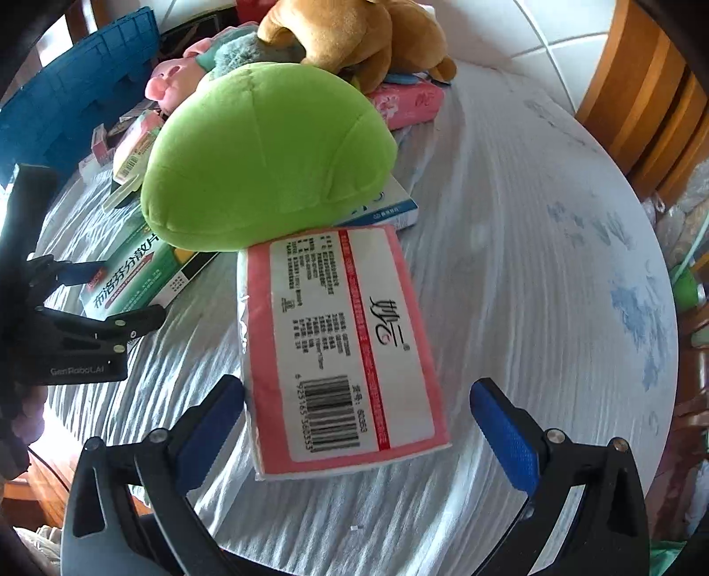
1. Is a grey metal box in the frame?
Nope
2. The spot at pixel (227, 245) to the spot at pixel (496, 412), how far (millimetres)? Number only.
136
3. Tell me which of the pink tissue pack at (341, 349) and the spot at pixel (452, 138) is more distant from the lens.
spot at pixel (452, 138)
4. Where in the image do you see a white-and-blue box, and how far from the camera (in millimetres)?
(394, 208), 181mm
